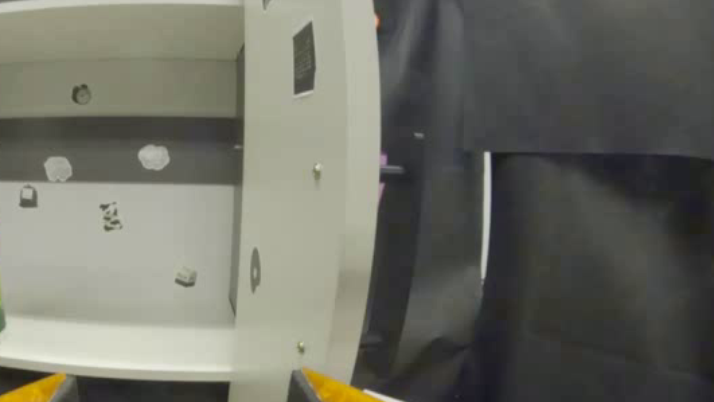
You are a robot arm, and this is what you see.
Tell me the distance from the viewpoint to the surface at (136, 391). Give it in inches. 25.7 in
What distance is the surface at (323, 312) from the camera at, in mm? 195 mm
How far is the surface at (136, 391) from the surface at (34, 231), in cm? 39.5 cm
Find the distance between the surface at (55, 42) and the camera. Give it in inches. 17.9 in
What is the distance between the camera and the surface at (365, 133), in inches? 7.0 in
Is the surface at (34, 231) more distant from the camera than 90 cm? no
